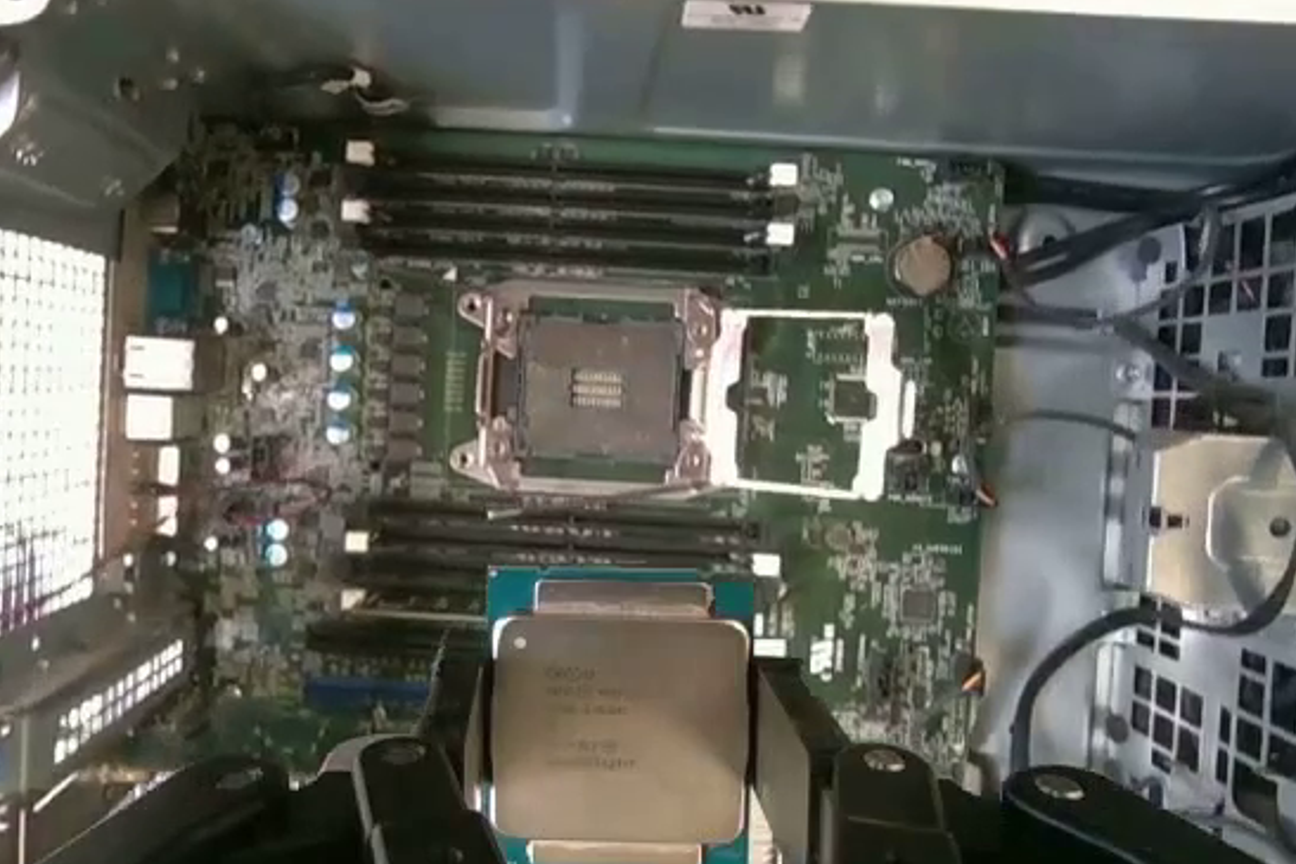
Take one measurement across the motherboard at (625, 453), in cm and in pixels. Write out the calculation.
Real size ≈ 28.1 cm
Opposite edges: (204, 447), (979, 459)
Apparent size = √((979 − 204)² + (459 − 447)²) = 775 px
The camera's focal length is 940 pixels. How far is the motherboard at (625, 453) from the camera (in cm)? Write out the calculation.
Depth = focal length × real size ÷ apparent size = 940 × 28.1 ÷ 775 = 34.1 cm
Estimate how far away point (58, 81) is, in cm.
22.0
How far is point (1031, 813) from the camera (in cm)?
10.2
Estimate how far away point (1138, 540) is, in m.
0.264
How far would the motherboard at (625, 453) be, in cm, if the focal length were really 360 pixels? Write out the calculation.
Depth = focal length × real size ÷ apparent size = 360 × 28.1 ÷ 775 = 13.1 cm
